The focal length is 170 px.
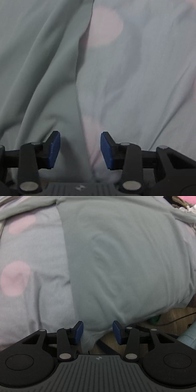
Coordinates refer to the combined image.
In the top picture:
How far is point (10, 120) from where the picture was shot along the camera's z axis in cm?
17.7

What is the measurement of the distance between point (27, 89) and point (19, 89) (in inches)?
0.42

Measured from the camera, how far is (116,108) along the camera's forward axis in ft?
0.566

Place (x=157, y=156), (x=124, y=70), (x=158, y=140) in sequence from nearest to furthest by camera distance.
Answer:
1. (x=157, y=156)
2. (x=158, y=140)
3. (x=124, y=70)

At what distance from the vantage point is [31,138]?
0.169 meters

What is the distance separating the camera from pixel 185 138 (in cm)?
16.0

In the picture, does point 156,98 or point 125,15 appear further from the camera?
point 125,15

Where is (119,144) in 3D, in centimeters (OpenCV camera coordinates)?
(1.3, 2.8, 10.3)

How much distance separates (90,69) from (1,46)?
0.416ft

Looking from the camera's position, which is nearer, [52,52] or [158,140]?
[158,140]

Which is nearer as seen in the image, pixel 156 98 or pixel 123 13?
pixel 156 98

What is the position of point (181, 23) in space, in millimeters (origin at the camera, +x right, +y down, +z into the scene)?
(112, -95, 196)

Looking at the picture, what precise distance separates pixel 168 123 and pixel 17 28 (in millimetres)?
220

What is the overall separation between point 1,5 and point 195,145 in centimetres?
33.8

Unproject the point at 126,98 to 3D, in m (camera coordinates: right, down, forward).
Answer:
(0.028, 0.000, 0.175)

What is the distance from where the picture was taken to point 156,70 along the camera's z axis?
0.181 metres

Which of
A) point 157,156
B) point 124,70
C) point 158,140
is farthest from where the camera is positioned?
point 124,70

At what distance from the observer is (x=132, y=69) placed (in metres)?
0.183

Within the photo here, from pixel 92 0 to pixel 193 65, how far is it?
15.4 centimetres

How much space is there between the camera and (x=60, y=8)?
0.686 feet

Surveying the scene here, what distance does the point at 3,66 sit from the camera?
194mm

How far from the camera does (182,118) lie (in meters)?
0.166
